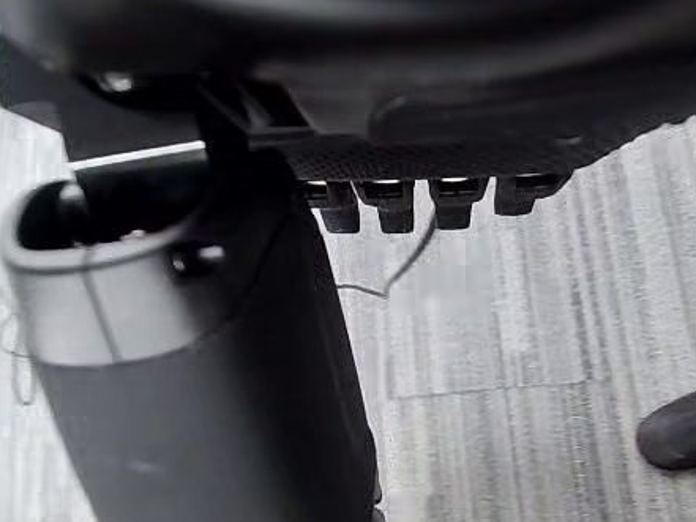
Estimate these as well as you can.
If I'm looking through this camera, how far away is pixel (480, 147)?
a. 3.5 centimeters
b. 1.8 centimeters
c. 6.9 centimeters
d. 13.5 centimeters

c

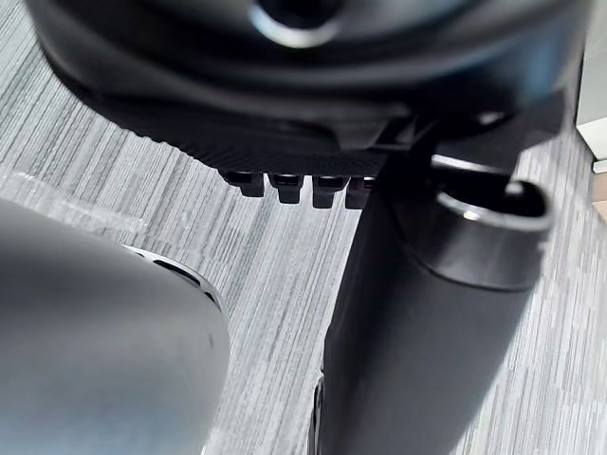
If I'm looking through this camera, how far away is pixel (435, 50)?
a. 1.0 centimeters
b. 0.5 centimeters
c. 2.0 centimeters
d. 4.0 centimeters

d

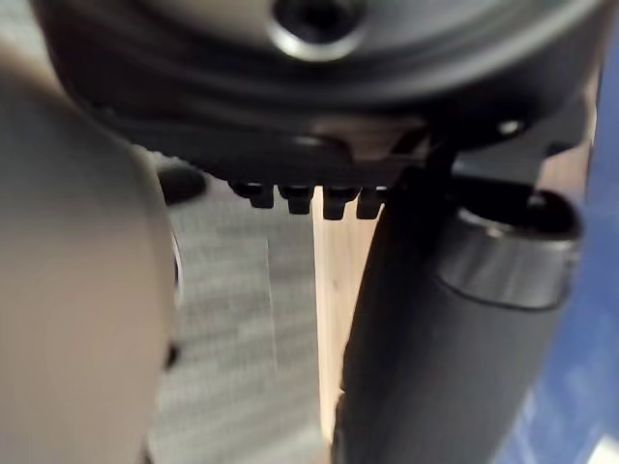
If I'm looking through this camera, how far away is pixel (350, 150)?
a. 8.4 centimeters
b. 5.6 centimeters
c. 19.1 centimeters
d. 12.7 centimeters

b

